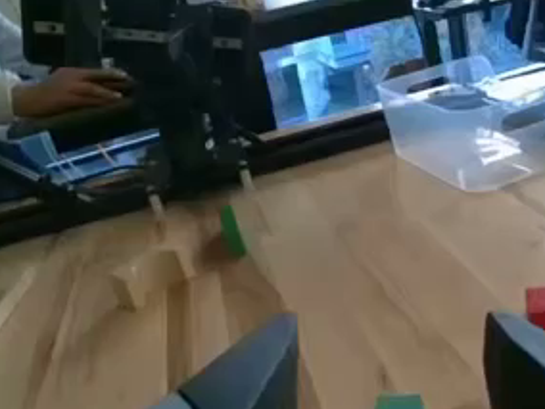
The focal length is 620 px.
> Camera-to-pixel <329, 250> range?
53 cm
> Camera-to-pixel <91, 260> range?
64 cm
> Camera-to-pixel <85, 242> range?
69 cm
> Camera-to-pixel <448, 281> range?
44 cm
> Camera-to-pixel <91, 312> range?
53 cm
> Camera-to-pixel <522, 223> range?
48 cm
